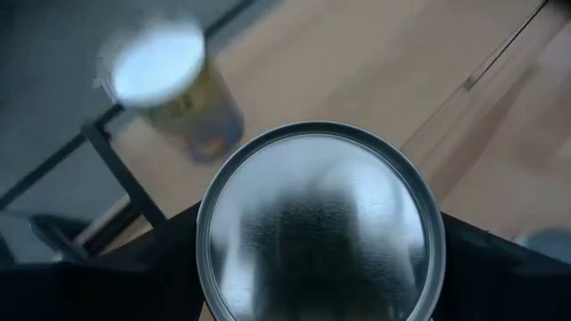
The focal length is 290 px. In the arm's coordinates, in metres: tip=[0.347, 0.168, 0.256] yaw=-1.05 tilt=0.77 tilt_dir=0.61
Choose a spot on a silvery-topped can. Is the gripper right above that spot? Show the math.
Silvery-topped can: pixel (159, 76)
Going straight down, the gripper lands at: (313, 213)
Gap right in the picture ~ -0.087 m
Gap up in the picture ~ 0.088 m
Picture right, in the arm's axes = (cos(yaw), sin(yaw)) = (cos(-1.05), sin(-1.05)) = (0.498, -0.867)
Picture up, in the arm's axes = (-sin(yaw), cos(yaw)) = (0.867, 0.498)
Move = gap right * picture right + gap up * picture up = -0.087 * (0.498, -0.867) + 0.088 * (0.867, 0.498) = (0.033, 0.119) m
Goal = tip + move = (0.347, 0.168) + (0.033, 0.119) = (0.380, 0.287) m
Distance to move = sqrt(0.033**2 + 0.119**2) = 0.123 m
Lined up (within 0.02 m)? 0.123 >= 0.02, so no
